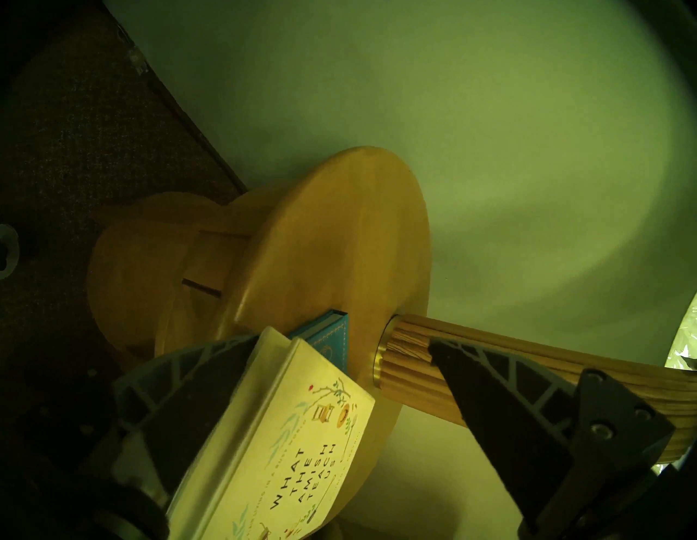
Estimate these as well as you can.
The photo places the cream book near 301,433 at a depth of 15 centimetres.
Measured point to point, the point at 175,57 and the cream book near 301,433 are 72 centimetres apart.
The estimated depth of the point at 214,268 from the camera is 20 centimetres.
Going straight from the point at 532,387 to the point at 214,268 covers 21 centimetres.
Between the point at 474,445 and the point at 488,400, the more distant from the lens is the point at 474,445.
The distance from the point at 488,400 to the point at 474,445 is 109 centimetres.
